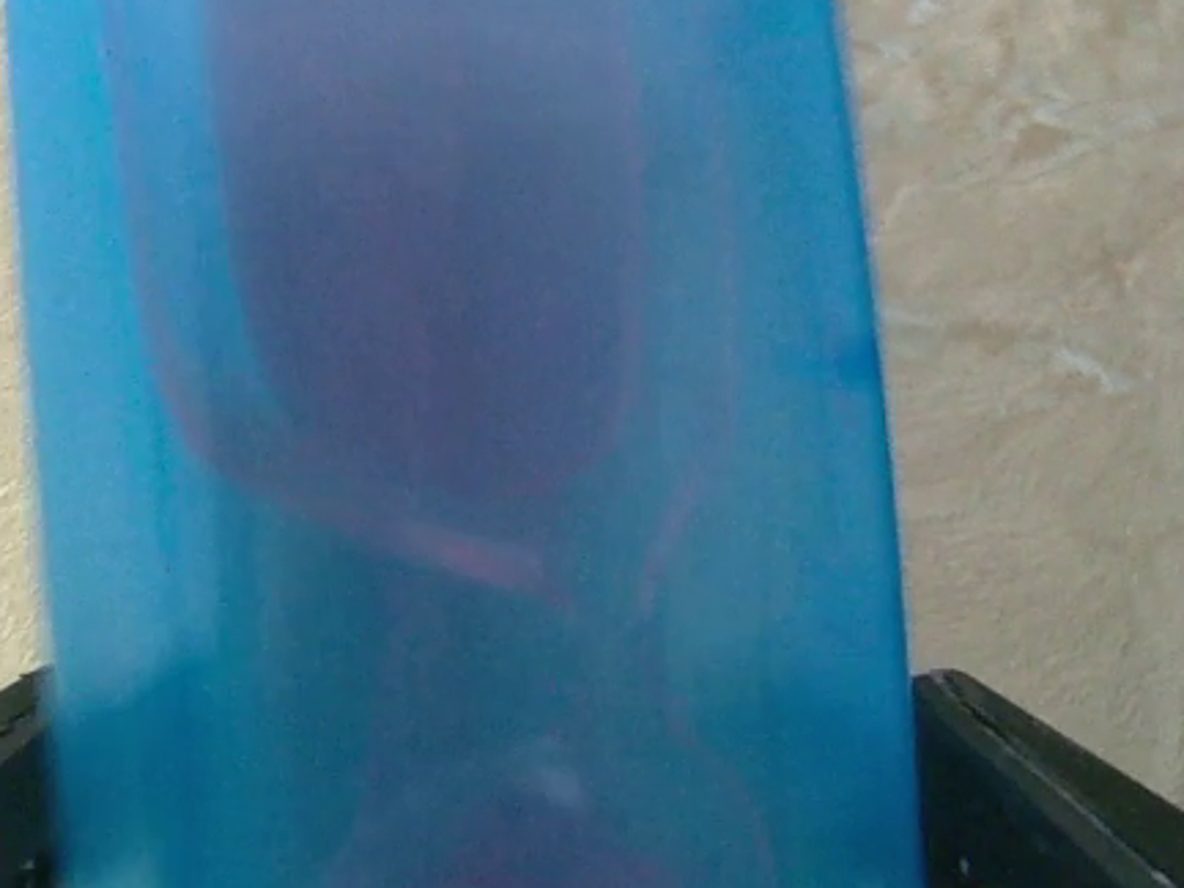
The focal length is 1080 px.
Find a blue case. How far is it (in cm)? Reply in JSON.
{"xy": [470, 541], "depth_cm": 10.0}
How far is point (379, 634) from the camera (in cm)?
10.1
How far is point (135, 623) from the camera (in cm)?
10.3
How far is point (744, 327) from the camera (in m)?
0.098
